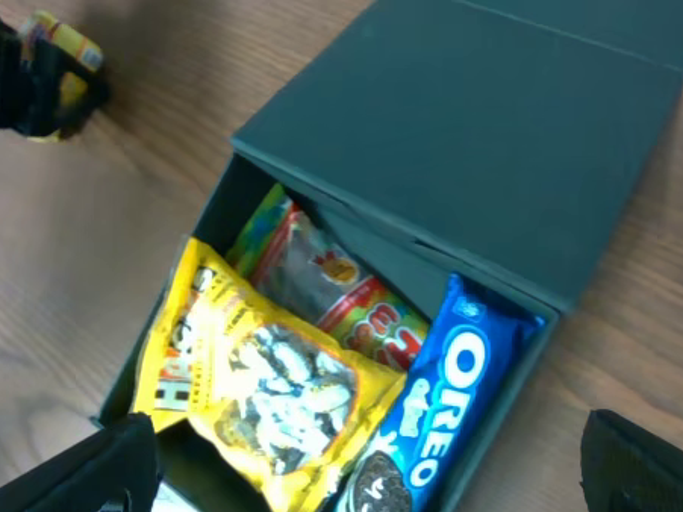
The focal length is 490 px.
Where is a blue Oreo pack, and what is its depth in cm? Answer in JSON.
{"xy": [482, 327], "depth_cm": 26.4}
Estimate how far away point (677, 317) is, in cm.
27.5
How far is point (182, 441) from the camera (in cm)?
30.4
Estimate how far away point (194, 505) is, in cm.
25.9
